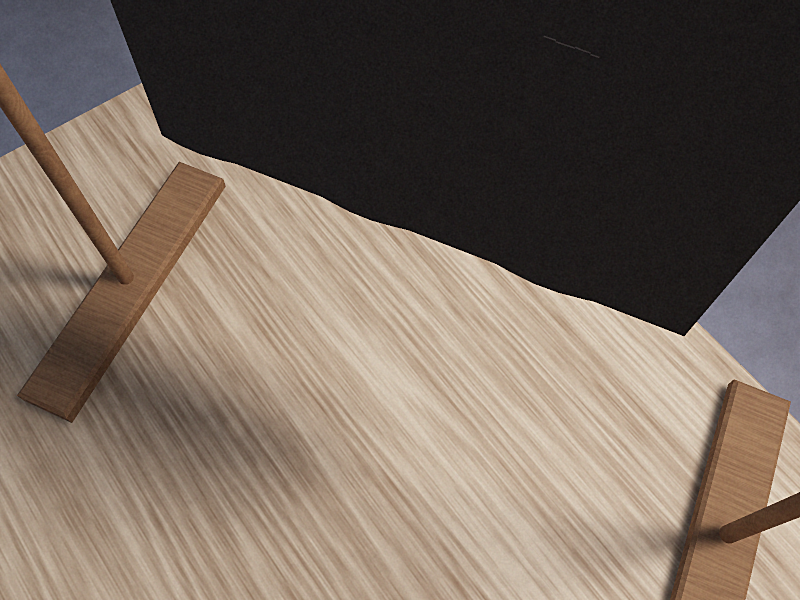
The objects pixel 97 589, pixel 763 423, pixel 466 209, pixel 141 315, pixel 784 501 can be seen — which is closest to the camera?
pixel 466 209

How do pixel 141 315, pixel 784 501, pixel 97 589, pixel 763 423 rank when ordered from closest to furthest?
pixel 784 501, pixel 97 589, pixel 763 423, pixel 141 315

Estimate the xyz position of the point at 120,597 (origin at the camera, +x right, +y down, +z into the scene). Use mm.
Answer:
(-132, 140, 365)

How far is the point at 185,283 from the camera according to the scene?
1.435ft

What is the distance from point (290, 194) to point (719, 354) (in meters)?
0.261

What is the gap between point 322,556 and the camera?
37.4 centimetres

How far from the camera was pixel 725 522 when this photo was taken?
37.2 cm

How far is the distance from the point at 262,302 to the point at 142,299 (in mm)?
64

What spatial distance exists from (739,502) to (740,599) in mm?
45

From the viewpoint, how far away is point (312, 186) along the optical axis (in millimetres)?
233

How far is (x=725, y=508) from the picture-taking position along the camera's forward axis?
0.375 m

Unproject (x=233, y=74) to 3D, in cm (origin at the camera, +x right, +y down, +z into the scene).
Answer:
(-4.3, -5.9, 20.2)

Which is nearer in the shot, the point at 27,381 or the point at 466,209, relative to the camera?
the point at 466,209

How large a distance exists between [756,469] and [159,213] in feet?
1.136

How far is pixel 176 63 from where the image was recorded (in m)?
0.207

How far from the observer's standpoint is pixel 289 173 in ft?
0.762

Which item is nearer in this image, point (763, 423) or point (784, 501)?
point (784, 501)

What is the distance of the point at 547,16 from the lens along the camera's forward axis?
14.6cm

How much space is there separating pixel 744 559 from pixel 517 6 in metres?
0.315

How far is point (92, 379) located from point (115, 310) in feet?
0.128

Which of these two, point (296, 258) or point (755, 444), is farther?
point (296, 258)

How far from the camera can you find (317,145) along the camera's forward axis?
214 millimetres

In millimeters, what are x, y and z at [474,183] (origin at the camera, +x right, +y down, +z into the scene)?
(19, -30, 199)
